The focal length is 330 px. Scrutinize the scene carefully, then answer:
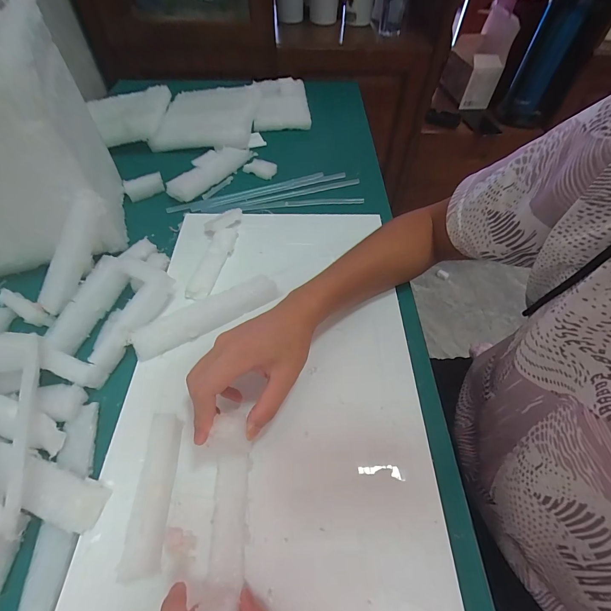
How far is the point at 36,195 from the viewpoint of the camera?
0.35 metres

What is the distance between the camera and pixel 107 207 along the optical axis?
1.245 ft

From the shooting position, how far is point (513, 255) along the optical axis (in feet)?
1.00

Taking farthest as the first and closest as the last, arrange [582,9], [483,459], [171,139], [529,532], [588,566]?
[582,9]
[171,139]
[483,459]
[529,532]
[588,566]

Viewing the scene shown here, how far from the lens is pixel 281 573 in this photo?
0.828 ft

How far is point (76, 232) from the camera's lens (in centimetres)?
37.8

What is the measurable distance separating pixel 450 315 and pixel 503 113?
2.334ft

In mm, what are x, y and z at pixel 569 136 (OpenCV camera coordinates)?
(199, -127, 246)

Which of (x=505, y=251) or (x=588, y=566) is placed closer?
(x=588, y=566)

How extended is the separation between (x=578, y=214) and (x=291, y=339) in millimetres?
231

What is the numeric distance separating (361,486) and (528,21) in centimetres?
124.1

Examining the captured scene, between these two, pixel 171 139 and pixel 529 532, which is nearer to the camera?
pixel 529 532

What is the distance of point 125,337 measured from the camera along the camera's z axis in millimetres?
353

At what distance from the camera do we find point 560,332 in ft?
0.77

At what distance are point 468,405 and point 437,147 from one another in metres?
0.88

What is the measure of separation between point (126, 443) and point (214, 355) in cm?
13.0

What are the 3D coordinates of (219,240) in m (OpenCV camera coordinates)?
(-0.120, -0.090, 0.454)

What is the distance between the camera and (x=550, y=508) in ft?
0.82

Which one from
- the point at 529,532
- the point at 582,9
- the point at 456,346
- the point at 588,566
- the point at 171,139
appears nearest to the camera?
the point at 588,566

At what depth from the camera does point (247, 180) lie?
0.57m

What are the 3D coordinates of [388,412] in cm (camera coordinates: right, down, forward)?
(8.3, 10.7, 32.5)

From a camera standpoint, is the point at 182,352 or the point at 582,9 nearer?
the point at 182,352

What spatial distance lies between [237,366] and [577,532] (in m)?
0.28
